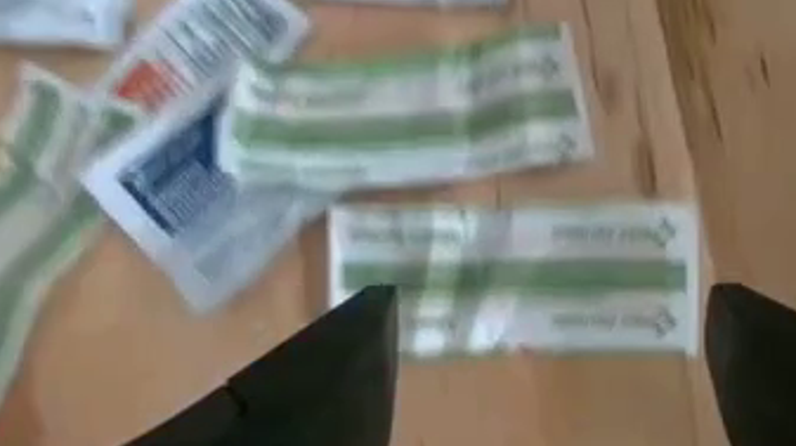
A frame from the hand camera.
Q: Actual length of the green-striped strip, please.
[1] 0.708 meters
[2] 0.171 meters
[3] 0.084 meters
[4] 0.348 meters
A: [3] 0.084 meters
Q: Would you mind estimating how wide the green-striped strip is?
[1] 0.019 meters
[2] 0.032 meters
[3] 0.007 meters
[4] 0.011 meters
A: [2] 0.032 meters
Q: Find the depth of the green-striped strip.
[1] 0.174 meters
[2] 0.345 meters
A: [1] 0.174 meters
